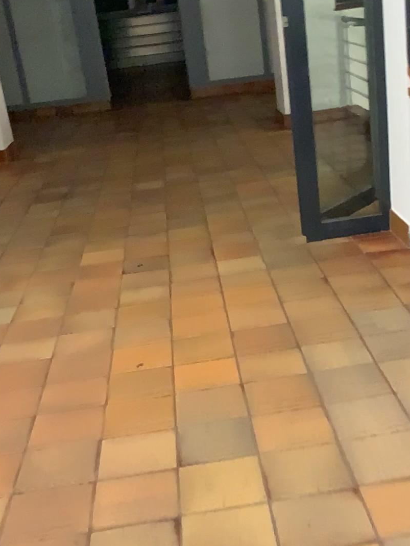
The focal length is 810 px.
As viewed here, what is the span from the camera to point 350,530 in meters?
2.08

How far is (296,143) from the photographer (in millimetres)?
4224

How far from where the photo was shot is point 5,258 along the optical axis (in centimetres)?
477

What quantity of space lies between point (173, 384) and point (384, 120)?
2013 mm

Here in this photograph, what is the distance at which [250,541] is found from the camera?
210 centimetres

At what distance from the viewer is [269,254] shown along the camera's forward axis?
14.1ft

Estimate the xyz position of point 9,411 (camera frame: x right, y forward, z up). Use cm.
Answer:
(-71, 298, -51)

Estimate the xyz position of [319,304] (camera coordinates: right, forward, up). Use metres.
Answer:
(0.51, 3.57, -0.14)

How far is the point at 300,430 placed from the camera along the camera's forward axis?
2.59m

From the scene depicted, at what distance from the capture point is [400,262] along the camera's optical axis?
3937mm

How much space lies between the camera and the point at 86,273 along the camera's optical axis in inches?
171

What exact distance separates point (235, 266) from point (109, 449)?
1.74 m

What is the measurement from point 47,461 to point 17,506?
0.24 m

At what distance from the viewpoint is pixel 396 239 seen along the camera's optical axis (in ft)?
14.0

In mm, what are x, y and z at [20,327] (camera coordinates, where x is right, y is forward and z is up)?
(-840, 3763, -250)
